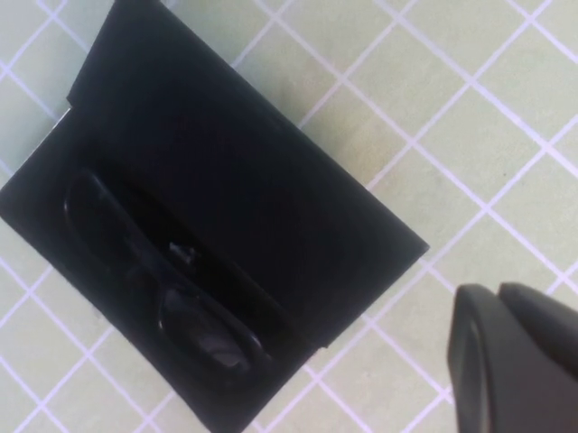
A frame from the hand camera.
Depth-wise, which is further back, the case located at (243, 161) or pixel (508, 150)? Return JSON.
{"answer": "pixel (508, 150)"}
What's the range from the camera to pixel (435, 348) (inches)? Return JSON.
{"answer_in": 11.4}
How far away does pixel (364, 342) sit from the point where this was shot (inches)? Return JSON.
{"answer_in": 11.6}
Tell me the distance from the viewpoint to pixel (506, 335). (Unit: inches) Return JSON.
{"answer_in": 3.4}
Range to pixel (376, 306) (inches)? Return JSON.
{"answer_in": 11.6}
